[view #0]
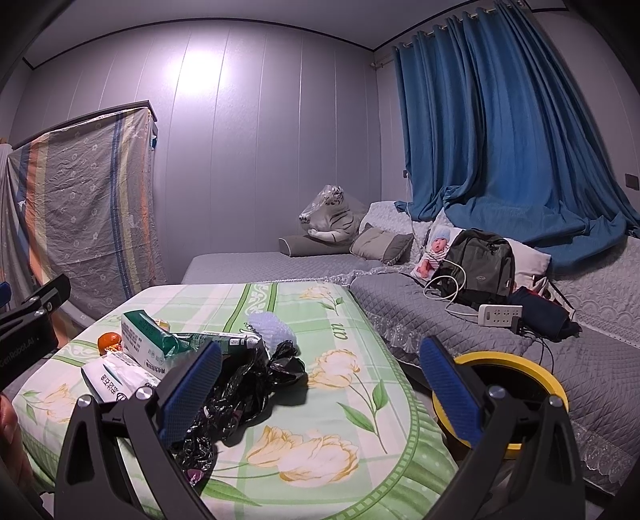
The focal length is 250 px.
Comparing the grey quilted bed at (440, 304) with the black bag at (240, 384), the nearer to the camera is the black bag.
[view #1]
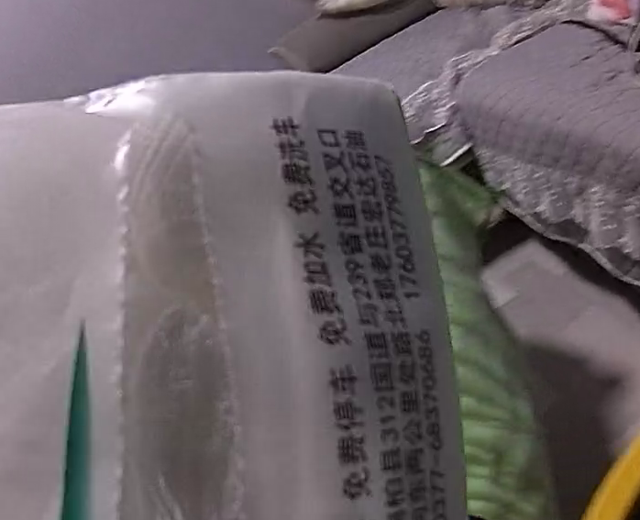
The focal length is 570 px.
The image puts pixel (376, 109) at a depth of 0.09 m.
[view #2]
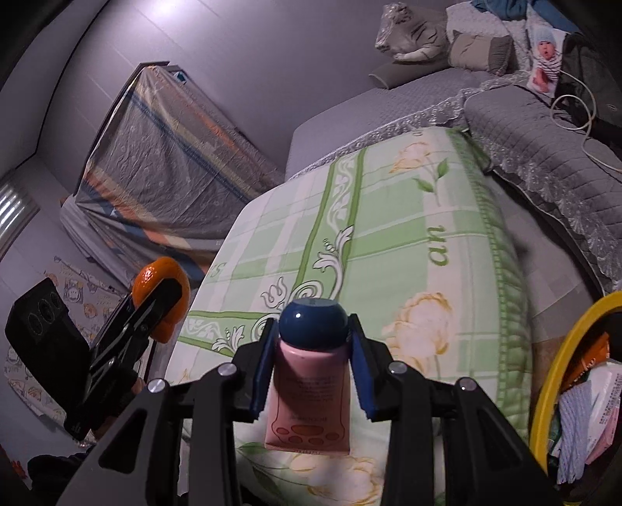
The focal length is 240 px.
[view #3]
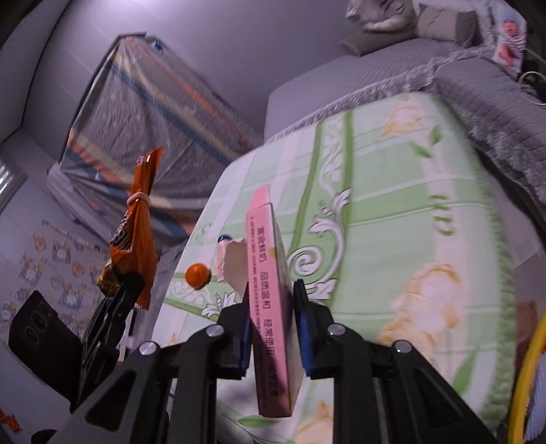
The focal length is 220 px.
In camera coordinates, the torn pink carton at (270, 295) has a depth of 0.09 m.
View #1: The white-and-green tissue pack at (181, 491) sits 0.07 m from the camera.
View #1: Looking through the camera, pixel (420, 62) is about 1.39 m away.
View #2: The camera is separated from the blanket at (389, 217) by 0.36 m.
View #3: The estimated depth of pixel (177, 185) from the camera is 1.69 m.
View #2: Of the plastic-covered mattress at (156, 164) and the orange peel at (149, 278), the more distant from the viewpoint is the plastic-covered mattress.
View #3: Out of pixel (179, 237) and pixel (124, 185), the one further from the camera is pixel (179, 237).
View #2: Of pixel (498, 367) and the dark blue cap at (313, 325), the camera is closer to the dark blue cap at (313, 325).
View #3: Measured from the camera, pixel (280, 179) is 0.51 m away.
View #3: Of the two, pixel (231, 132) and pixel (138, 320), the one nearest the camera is pixel (231, 132).
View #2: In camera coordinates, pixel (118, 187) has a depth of 1.38 m.
